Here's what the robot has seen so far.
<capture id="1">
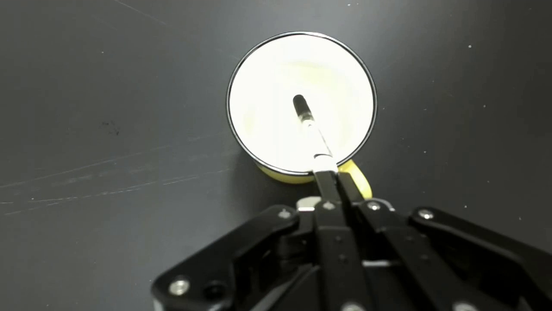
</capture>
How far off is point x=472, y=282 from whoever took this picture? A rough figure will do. ~10 cm
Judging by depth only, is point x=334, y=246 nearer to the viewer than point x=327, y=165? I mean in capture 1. Yes
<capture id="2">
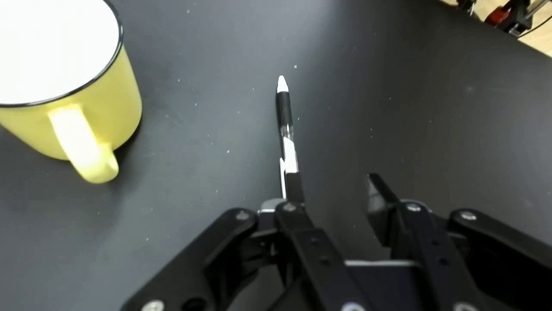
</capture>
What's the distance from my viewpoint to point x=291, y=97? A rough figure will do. ~29 cm
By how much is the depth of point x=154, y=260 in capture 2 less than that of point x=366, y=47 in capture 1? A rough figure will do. 8 cm
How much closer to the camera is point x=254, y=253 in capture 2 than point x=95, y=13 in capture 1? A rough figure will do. 19 cm
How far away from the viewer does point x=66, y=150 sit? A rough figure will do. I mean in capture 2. ~16 cm
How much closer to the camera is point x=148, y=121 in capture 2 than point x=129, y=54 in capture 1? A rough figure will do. 4 cm
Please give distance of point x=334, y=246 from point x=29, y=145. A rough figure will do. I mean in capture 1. ~30 cm
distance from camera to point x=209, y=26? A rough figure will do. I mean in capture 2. ~31 cm
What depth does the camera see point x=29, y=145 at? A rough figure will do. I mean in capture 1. ~28 cm
